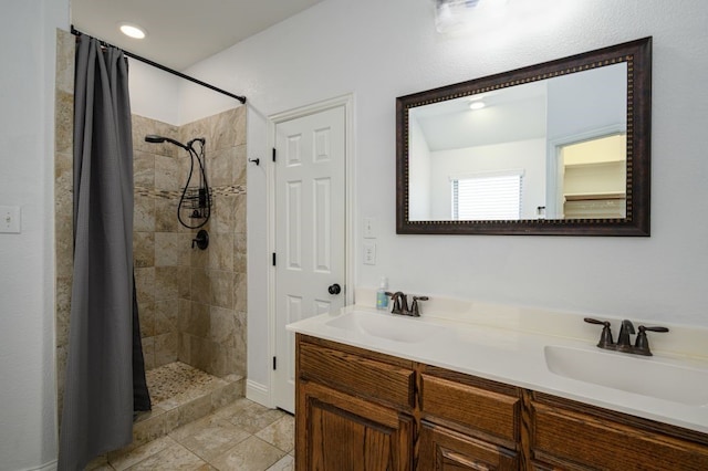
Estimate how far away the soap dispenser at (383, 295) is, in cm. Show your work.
Edges: (383, 277), (382, 310)
Real size ≈ 18.1 cm
Size in pixels = √((383 - 382)² + (310 - 277)²) = 33 px
Focal length ≈ 330 px
Depth = focal length · real size / size in pixels = 330 · 18.1 / 33 = 181.0 cm
